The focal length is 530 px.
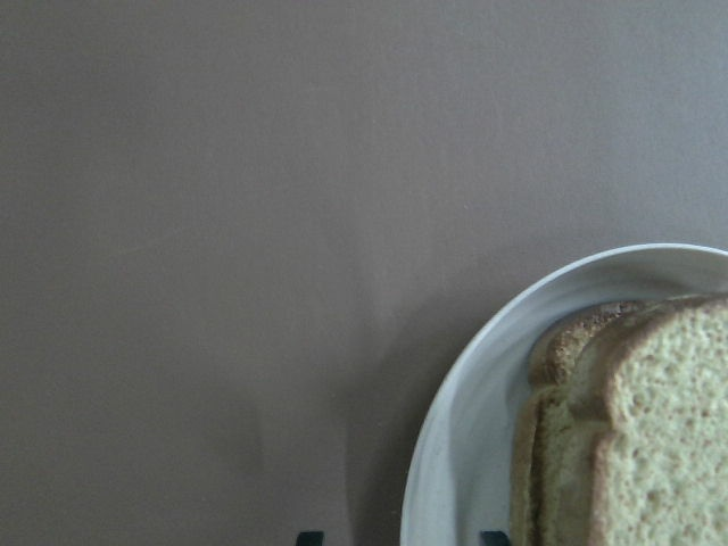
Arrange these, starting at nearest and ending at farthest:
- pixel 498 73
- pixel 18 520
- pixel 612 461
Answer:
1. pixel 612 461
2. pixel 18 520
3. pixel 498 73

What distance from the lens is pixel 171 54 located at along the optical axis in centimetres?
19.8

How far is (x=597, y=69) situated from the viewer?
0.743 ft

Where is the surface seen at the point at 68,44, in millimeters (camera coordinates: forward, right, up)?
(193, -108, 85)

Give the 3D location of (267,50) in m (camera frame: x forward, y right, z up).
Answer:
(0.204, -0.037, 0.087)

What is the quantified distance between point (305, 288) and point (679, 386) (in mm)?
125

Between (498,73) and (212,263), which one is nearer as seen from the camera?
(212,263)

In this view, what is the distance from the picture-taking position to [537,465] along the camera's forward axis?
184 mm

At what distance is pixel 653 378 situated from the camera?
0.151m

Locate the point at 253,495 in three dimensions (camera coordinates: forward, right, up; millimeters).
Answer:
(188, -40, -78)

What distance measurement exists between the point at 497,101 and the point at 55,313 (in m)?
0.186

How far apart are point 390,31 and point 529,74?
0.061 metres

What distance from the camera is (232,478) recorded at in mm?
187

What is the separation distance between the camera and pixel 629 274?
19.9cm

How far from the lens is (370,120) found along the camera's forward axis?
0.683 ft

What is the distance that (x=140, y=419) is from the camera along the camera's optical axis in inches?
7.27

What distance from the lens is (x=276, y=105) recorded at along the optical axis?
0.203 metres

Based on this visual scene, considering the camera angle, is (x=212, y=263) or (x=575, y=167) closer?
(x=212, y=263)

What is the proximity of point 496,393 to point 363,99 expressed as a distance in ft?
0.407

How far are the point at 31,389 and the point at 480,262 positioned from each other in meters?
0.168

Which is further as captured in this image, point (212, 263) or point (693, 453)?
point (212, 263)

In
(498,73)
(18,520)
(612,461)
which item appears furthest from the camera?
(498,73)
